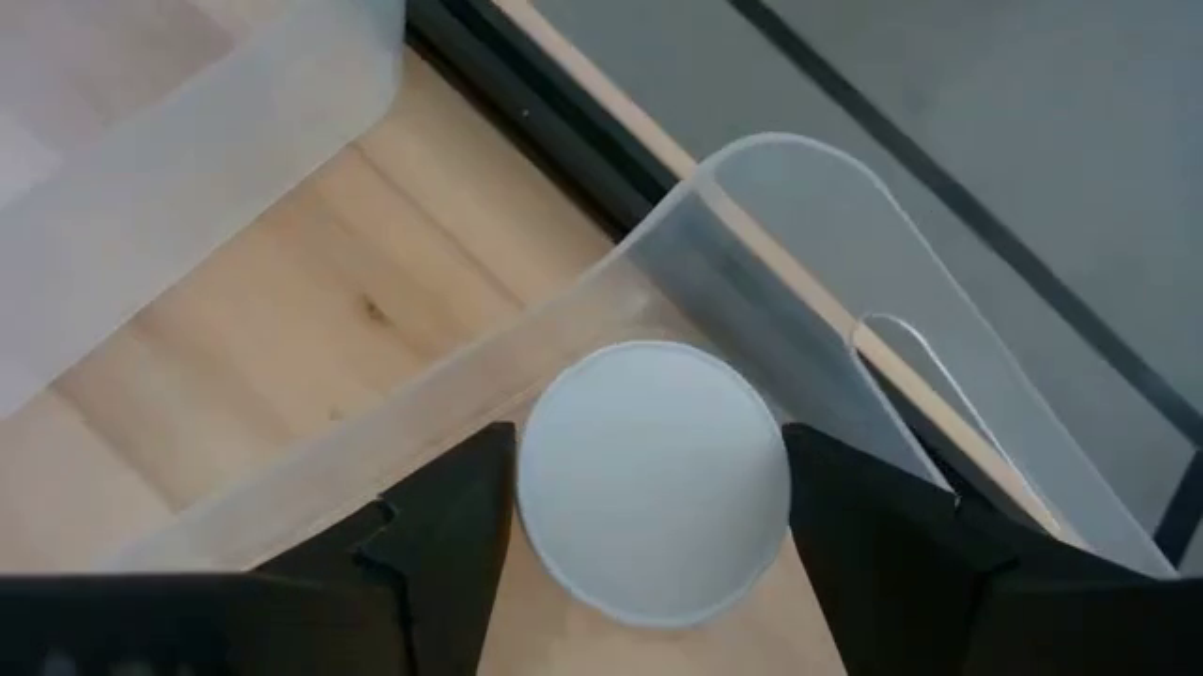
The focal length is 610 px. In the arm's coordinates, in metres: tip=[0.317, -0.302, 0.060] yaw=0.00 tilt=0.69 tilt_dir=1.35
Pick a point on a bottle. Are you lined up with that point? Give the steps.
Bottle: at (651, 477)
Spot straight below the gripper: (656, 445)
Error right in the image ≈ -0.004 m
Error up in the image ≈ -0.007 m
Image right, in the arm's axes = (cos(yaw), sin(yaw)) = (cos(0.00), sin(0.00)) = (1.000, 0.000)
Image up, in the arm's axes = (-sin(yaw), cos(yaw)) = (0.000, 1.000)
Move = error right × image right + error up × image up = -0.004 × (1.000, 0.000) + (-0.007) × (0.000, 1.000) = (-0.004, -0.007) m
New position = tip + move = (0.317, -0.302) + (-0.004, -0.007) = (0.313, -0.309) m
Length of the move = √((-0.004)² + (-0.007)²) = 0.008 m
Lined up (within 0.02 m)? 0.008 < 0.02, so yes
